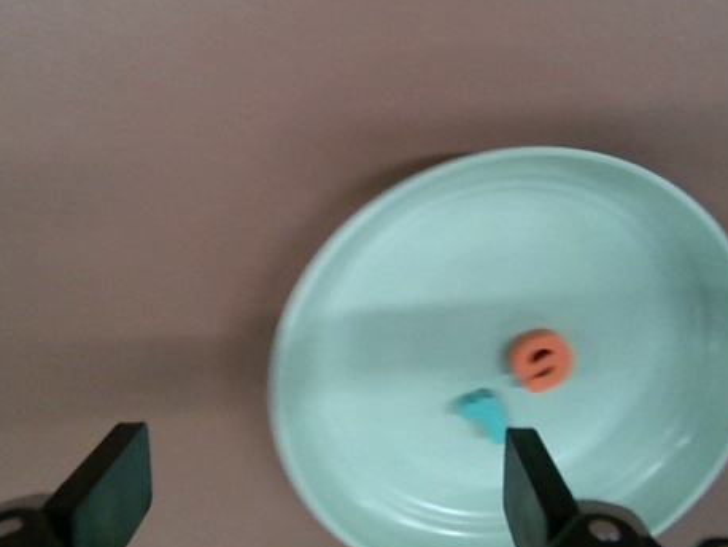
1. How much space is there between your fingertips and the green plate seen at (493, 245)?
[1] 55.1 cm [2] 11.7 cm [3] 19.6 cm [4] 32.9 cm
2
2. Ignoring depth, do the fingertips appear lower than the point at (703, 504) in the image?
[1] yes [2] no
2
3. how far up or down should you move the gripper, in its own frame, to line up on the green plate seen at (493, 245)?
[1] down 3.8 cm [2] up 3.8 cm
2
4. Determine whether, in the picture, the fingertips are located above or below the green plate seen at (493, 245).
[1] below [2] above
1
